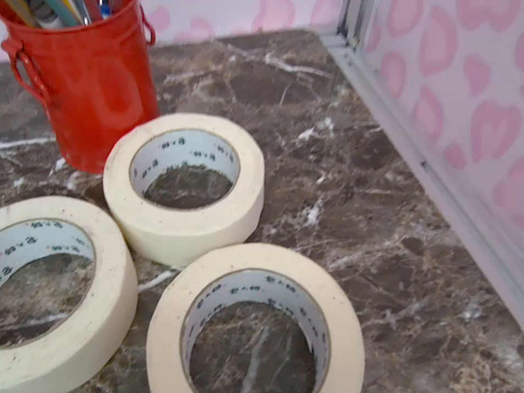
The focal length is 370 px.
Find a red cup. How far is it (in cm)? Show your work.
Location: (103, 88)
Edges: (25, 89), (149, 67)
Span in the image = √((149 - 25)² + (89 - 67)²) = 126 px
Actual span ≈ 8.7 cm
Depth = focal length × actual span / span in the image = 370 × 8.7 / 126 = 25.5 cm
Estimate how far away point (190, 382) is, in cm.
18.4
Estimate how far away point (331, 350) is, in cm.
19.4
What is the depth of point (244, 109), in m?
0.368
